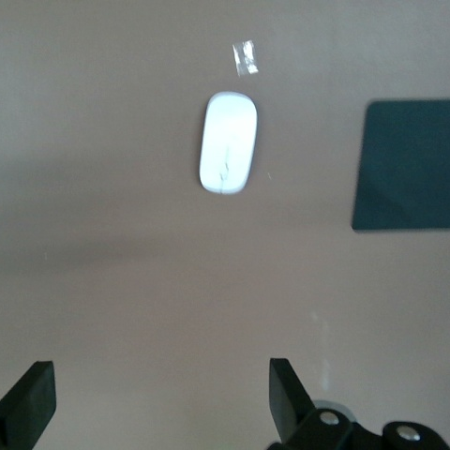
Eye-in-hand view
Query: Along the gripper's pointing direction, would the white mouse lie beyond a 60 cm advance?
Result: no
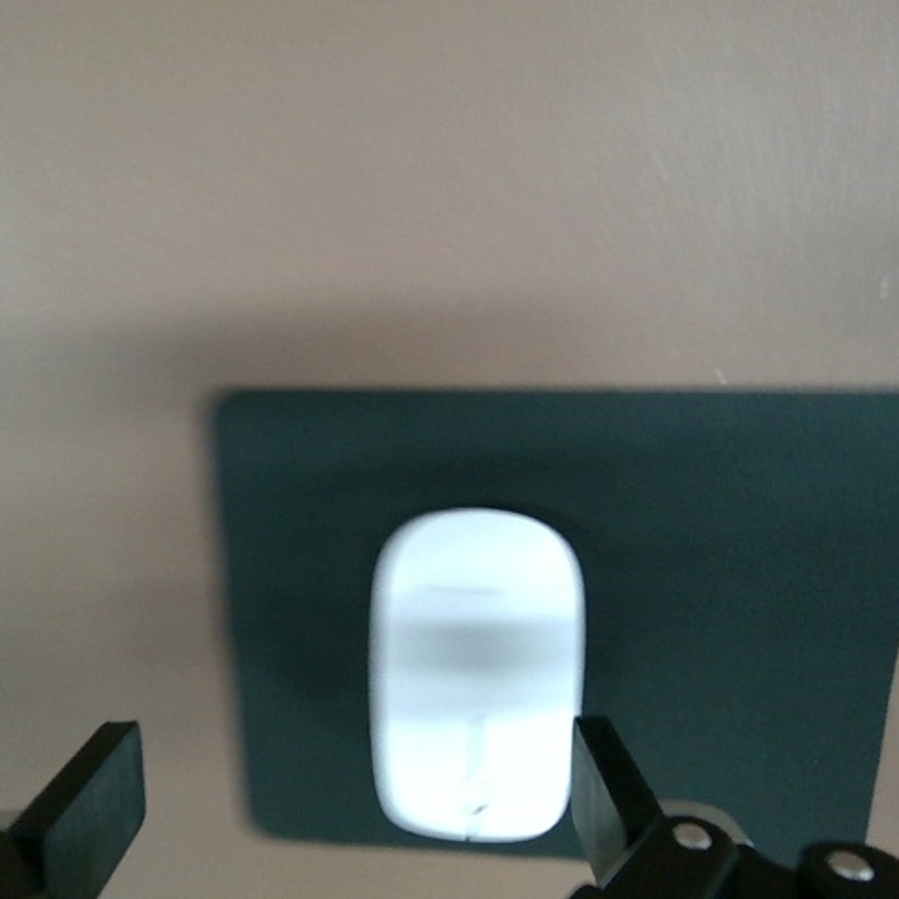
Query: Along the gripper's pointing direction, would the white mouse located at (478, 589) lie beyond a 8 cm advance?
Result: no
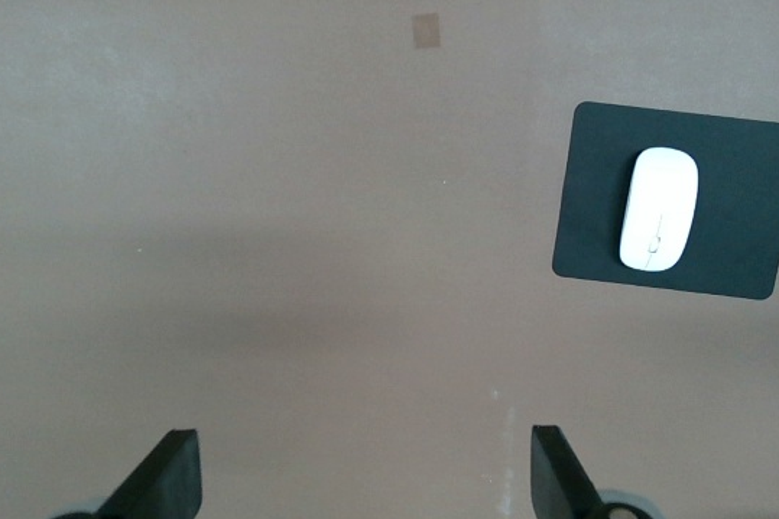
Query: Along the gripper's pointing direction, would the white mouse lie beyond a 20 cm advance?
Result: yes
